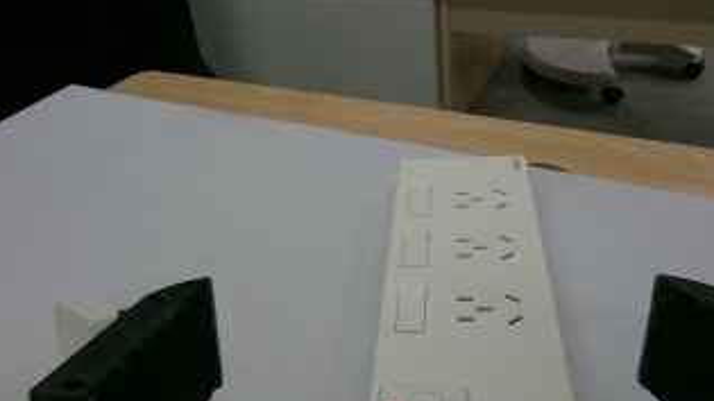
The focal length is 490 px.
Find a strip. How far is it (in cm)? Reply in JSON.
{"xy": [474, 322], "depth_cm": 23.3}
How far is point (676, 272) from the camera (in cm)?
27.4
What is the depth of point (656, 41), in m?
1.192
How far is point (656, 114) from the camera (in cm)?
155.7
